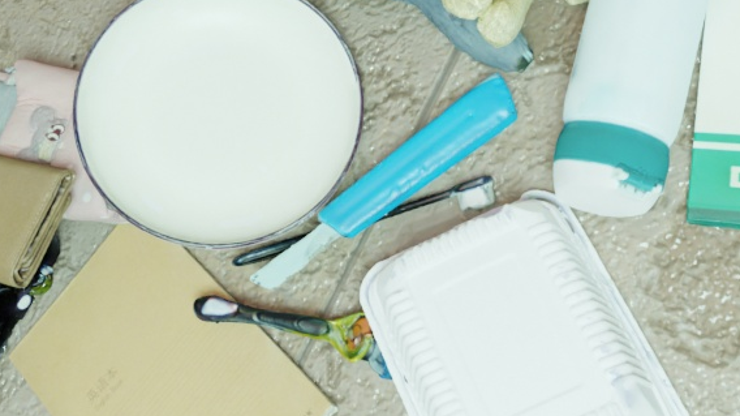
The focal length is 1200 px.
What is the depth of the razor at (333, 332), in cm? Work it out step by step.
Edge pixels: (195, 299), (385, 361)
Actual span across the line of sight ≈ 12.5 cm
Span in the image = √((385 - 195)² + (361 - 299)²) = 200 px
Depth = focal length · actual span / span in the image = 1200 · 12.5 / 200 = 75.0 cm
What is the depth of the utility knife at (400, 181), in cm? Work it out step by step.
Edge pixels: (255, 284), (510, 93)
Actual span across the line of sight ≈ 19.9 cm
Span in the image = √((510 - 255)² + (284 - 93)²) = 319 px
Depth = focal length · actual span / span in the image = 1200 · 19.9 / 319 = 74.9 cm
